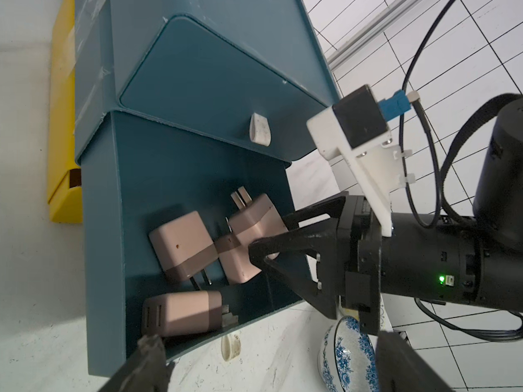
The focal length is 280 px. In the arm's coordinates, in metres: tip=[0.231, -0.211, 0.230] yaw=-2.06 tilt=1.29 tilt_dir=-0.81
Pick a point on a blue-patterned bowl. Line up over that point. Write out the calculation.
Blue-patterned bowl: at (348, 369)
Where the gripper would land: (53, 387)
Error right in the image ≈ 0.005 m
Error up in the image ≈ -0.009 m (measured parallel to the ground, though from here the point appears above the landing spot)
Image right, in the arm's axes = (cos(yaw), sin(yaw)) = (cos(-2.06), sin(-2.06)) = (-0.470, -0.883)
Image up, in the arm's axes = (-sin(yaw), cos(yaw)) = (0.883, -0.470)
Move = error right × image right + error up × image up = 0.005 × (-0.470, -0.883) + (-0.009) × (0.883, -0.470) = (-0.010, 0.000) m
Target = tip + move = (0.231, -0.211) + (-0.010, 0.000) = (0.221, -0.211) m
Distance to move = √((-0.010)² + 0.000²) = 0.010 m
Lined up to begin with (within 0.02 m)? 0.010 < 0.02, so yes
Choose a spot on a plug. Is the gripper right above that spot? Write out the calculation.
Plug: at (190, 312)
Where the gripper would land: (53, 387)
Error right in the image ≈ 0.032 m
Error up in the image ≈ 0.034 m
Image right, in the arm's axes = (cos(yaw), sin(yaw)) = (cos(-2.06), sin(-2.06)) = (-0.470, -0.883)
Image up, in the arm's axes = (-sin(yaw), cos(yaw)) = (0.883, -0.470)
Move = error right × image right + error up × image up = 0.032 × (-0.470, -0.883) + 0.034 × (0.883, -0.470) = (0.015, -0.044) m
Target = tip + move = (0.231, -0.211) + (0.015, -0.044) = (0.246, -0.255) m
Distance to move = √(0.015² + (-0.044)²) = 0.046 m
Lined up (within 0.02 m)? 0.046 ≥ 0.02, so no
